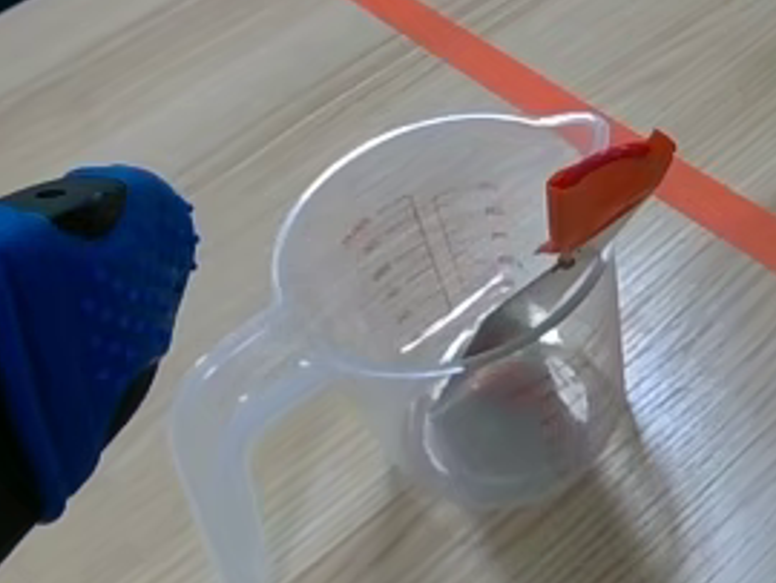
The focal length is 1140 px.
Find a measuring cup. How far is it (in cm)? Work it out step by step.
Location: (415, 234)
Edges: (335, 164), (477, 506)
Size in pixels = √((477 - 335)² + (506 - 164)²) = 370 px
Real size ≈ 10.7 cm
Distance = focal length × real size / size in pixels = 1140 × 10.7 / 370 = 33.0 cm
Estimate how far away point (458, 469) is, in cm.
31.3
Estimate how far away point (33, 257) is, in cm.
8.8
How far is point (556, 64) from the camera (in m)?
0.481
